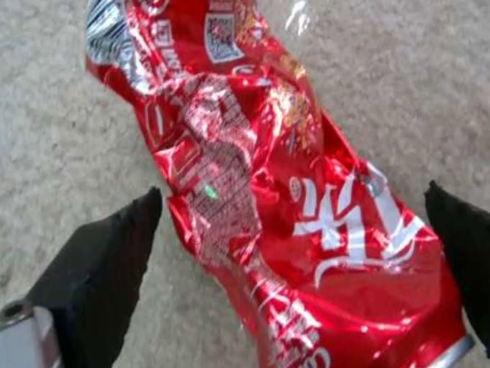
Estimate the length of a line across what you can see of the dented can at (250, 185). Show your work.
True size ≈ 5.8 cm
Edge pixels: (175, 226), (343, 136)
Apparent size = √((343 - 175)² + (226 - 136)²) = 191 px
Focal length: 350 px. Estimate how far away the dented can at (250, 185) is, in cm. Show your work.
Depth = focal length × true size / apparent size = 350 × 5.8 / 191 = 10.6 cm
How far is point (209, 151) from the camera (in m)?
0.105
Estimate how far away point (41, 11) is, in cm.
17.6
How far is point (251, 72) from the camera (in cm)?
11.0
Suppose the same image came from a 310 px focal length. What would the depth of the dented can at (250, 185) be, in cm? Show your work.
Depth = focal length × true size / apparent size = 310 × 5.8 / 191 = 9.4 cm
